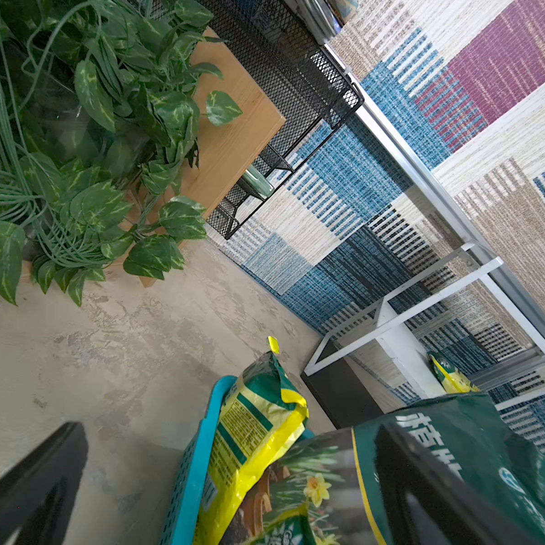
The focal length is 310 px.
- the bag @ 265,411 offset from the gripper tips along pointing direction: 4.7in.
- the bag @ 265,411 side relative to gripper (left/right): Right.
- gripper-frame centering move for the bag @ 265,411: Right: 1.0in, down: 5.4in.
